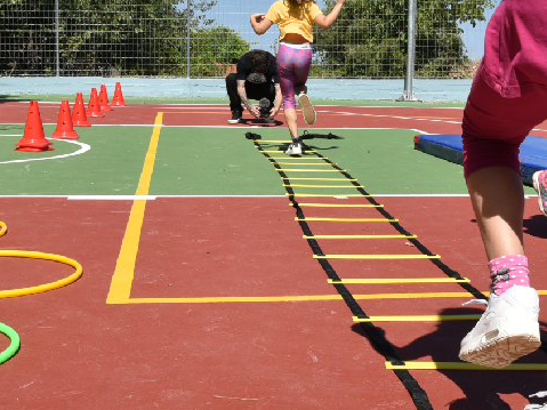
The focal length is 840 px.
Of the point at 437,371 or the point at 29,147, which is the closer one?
the point at 437,371

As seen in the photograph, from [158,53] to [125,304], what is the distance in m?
16.2

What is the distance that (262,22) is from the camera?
26.9 ft

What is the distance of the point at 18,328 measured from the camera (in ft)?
11.0

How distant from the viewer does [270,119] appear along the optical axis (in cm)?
1305

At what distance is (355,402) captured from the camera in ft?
8.59

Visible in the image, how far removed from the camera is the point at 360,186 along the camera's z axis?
23.1 feet

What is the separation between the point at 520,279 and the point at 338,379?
74cm

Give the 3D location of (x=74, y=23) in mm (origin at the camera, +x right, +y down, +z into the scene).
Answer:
(-4442, -4084, 18921)

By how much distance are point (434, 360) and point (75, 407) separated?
124cm

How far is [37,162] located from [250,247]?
4088 mm

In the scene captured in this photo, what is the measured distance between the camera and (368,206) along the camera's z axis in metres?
6.16

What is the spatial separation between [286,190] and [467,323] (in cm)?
345

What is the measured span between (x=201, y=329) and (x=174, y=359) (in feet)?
1.09

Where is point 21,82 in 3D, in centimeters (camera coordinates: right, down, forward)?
(-573, -280, 1934)

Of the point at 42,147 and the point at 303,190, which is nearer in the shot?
the point at 303,190

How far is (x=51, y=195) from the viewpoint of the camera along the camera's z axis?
6415 millimetres

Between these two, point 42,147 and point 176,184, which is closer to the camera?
point 176,184

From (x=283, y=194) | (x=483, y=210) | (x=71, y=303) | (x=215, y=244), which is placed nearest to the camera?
(x=483, y=210)

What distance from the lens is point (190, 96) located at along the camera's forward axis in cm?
1949

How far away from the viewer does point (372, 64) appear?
63.6ft

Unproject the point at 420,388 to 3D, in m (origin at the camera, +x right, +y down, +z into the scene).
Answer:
(0.48, 0.59, 2.72)

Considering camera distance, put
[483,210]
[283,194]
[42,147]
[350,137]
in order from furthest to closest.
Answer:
[350,137] → [42,147] → [283,194] → [483,210]
